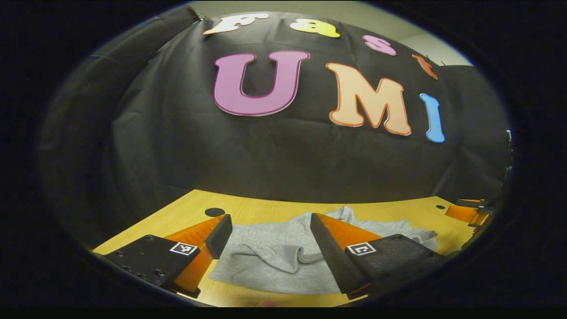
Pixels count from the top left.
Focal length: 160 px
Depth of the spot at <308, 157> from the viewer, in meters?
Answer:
Around 0.461 m.
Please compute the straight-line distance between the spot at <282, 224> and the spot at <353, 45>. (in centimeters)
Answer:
It comes to 71.7 cm.
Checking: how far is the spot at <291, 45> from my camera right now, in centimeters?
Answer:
Maybe 39.7 cm.
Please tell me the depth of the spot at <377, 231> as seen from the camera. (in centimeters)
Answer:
Estimated at 34.6 cm.
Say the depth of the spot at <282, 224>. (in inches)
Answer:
Approximately 14.0 in.
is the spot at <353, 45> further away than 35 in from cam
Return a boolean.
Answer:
false
